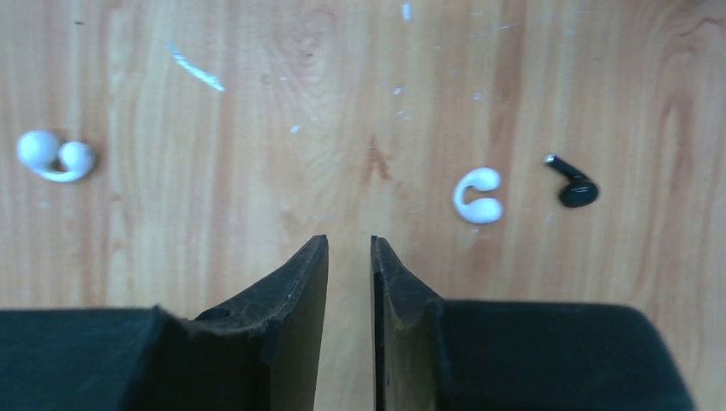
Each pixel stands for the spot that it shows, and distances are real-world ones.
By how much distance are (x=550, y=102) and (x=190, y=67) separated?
0.181m

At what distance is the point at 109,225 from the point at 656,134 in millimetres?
288

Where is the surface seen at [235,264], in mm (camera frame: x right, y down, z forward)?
(-64, 31, 189)

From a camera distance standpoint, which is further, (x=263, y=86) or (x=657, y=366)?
(x=263, y=86)

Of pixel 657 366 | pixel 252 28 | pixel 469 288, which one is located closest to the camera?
pixel 657 366

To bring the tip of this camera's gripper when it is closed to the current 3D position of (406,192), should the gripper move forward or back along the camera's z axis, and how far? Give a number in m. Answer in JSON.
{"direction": "forward", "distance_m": 0.040}

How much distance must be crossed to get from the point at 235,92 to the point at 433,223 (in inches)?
4.71

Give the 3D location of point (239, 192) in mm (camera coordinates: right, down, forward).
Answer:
(-61, -6, 185)

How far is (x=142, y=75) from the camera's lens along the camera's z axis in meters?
0.176

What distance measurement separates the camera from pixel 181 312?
0.625 feet

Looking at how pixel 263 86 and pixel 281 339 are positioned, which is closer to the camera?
pixel 281 339

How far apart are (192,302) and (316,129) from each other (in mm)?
110

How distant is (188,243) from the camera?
0.613 feet

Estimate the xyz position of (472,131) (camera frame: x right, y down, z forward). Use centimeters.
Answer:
(5.8, -3.7, 18.8)

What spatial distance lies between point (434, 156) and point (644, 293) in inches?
5.61

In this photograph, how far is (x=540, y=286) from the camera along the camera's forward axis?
199 millimetres

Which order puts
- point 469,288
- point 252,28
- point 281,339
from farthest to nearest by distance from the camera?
point 469,288 → point 252,28 → point 281,339

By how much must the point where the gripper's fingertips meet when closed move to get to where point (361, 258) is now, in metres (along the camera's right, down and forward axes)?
(0.007, 0.011, 0.043)

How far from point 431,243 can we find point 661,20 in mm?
163

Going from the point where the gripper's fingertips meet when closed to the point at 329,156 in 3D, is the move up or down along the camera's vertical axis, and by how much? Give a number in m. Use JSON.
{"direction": "up", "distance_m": 0.042}

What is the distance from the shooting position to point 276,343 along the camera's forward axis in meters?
0.072

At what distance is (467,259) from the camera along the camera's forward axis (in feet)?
0.641

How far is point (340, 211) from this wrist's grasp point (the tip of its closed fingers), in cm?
4.2

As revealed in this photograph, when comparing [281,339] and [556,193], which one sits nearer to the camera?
[281,339]

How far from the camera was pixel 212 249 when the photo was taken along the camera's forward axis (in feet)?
0.616

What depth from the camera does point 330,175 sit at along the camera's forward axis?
7.34 inches

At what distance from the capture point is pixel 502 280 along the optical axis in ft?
0.649
